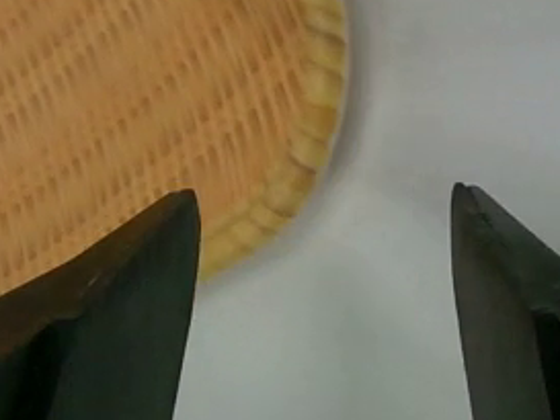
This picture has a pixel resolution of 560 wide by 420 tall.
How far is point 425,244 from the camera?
205mm

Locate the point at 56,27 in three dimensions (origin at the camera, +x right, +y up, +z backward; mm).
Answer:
(-77, 63, -281)

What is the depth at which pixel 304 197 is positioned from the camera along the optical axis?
0.208 metres

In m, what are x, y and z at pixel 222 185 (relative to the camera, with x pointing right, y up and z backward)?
(-0.015, 0.007, -0.224)

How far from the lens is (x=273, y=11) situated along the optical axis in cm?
20.8

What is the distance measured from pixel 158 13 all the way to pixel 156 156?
0.144 ft

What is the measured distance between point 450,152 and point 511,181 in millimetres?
18

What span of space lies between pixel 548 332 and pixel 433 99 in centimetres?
12.6

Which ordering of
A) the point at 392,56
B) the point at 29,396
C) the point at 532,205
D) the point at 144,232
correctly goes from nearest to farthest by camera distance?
1. the point at 29,396
2. the point at 144,232
3. the point at 532,205
4. the point at 392,56

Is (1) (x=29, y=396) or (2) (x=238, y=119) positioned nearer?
(1) (x=29, y=396)

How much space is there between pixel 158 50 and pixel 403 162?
8.7 cm

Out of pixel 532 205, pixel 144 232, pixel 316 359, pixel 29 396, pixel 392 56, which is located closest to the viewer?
pixel 29 396

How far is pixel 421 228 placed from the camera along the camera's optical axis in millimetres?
206

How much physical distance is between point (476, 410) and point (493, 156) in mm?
84

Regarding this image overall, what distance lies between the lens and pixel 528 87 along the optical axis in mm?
185

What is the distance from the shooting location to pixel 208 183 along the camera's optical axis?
0.752ft

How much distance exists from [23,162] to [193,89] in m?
0.088

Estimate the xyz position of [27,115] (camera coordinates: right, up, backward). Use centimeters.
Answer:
(-8.8, 3.4, -29.0)

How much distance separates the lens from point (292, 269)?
234mm

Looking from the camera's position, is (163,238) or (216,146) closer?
(163,238)

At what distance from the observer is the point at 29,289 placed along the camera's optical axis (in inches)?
4.07

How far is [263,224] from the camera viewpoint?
0.694 ft

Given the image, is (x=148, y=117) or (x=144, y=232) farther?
(x=148, y=117)
